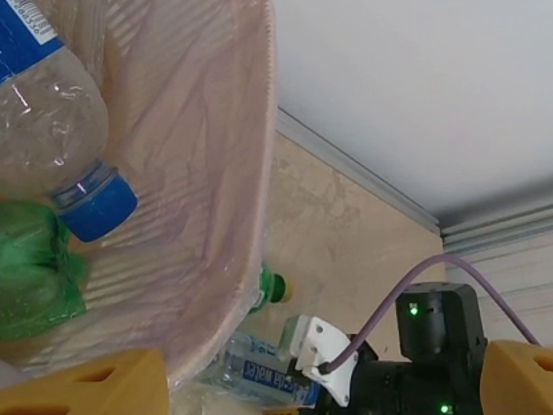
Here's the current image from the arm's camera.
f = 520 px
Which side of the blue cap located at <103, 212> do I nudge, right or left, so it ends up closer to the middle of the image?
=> left
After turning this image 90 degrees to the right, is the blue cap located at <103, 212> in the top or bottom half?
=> top
